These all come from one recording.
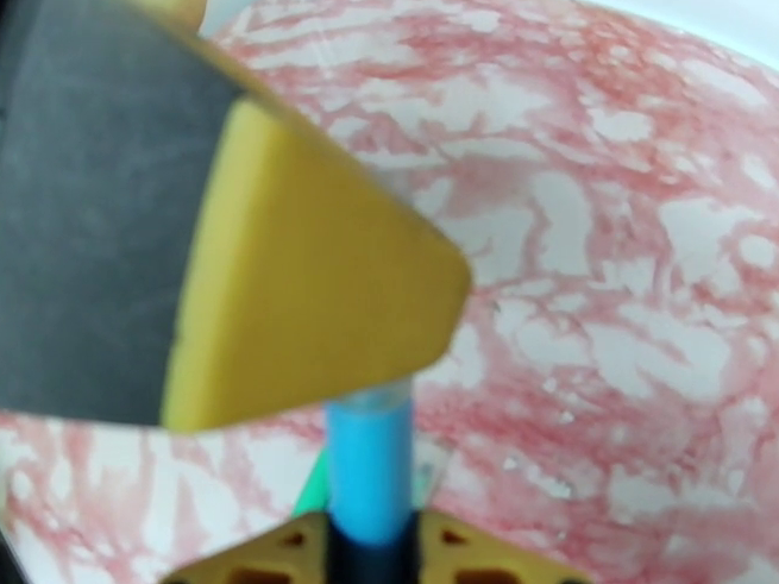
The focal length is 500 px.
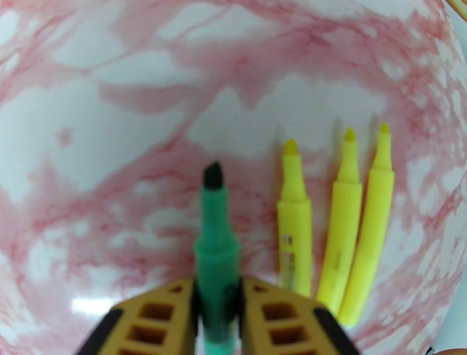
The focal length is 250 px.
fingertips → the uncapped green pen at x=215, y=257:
1.1in
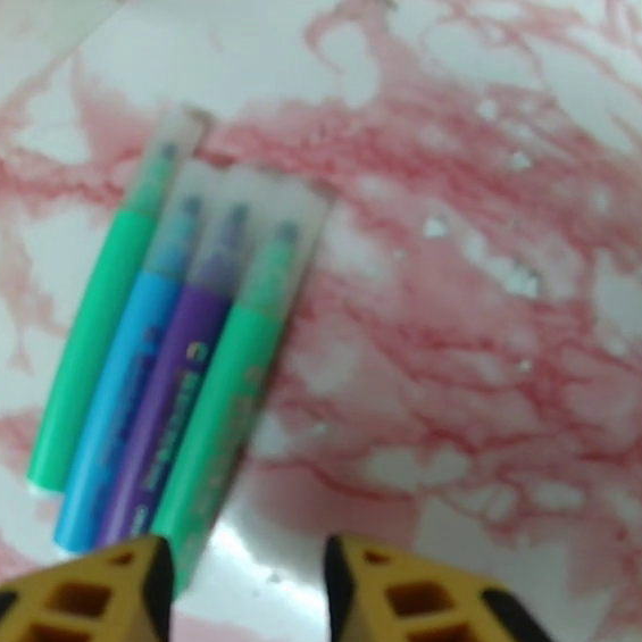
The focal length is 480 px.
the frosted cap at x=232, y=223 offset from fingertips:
left by 0.3in / up by 2.0in / forward by 2.9in
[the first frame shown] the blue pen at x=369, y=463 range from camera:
2.9in
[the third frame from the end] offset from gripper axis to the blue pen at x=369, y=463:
left by 0.1in / up by 1.1in
